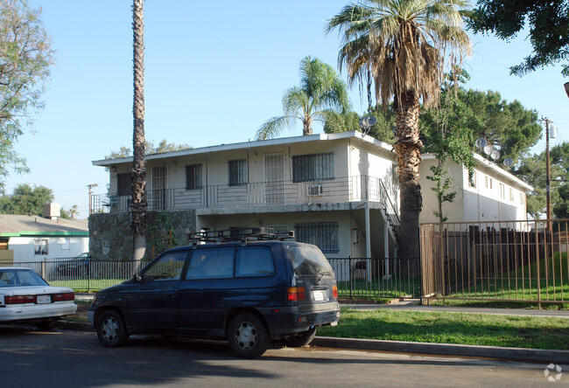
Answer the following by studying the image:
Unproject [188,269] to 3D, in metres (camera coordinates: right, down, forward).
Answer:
(-1.63, 1.29, 9.18)

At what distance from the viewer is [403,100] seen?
20.2 meters

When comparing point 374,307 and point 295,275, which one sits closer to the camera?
point 295,275

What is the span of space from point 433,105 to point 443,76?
124cm

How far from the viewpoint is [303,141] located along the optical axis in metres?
21.5

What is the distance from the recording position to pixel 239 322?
8469mm

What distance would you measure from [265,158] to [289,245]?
1536cm

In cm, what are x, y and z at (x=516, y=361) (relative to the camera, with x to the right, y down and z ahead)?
(348, 251, 807)

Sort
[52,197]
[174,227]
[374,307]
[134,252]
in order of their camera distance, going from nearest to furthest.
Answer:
1. [374,307]
2. [134,252]
3. [174,227]
4. [52,197]

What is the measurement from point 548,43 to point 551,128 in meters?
31.4

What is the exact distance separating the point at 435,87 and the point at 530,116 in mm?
30612

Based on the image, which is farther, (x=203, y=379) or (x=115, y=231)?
(x=115, y=231)

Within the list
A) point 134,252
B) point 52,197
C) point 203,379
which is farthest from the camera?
point 52,197

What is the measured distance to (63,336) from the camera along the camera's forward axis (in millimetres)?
11312

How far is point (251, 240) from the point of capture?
9.19 m

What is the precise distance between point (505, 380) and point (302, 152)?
1675 cm

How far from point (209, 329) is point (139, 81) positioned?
1206 cm

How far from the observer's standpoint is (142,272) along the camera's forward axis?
31.6 feet

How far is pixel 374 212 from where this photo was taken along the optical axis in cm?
2159

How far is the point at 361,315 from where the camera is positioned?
1150 centimetres

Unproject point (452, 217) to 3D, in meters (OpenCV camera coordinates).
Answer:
(7.80, 1.08, 25.06)

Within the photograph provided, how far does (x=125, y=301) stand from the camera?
9.55 m

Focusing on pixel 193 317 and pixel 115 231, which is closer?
pixel 193 317
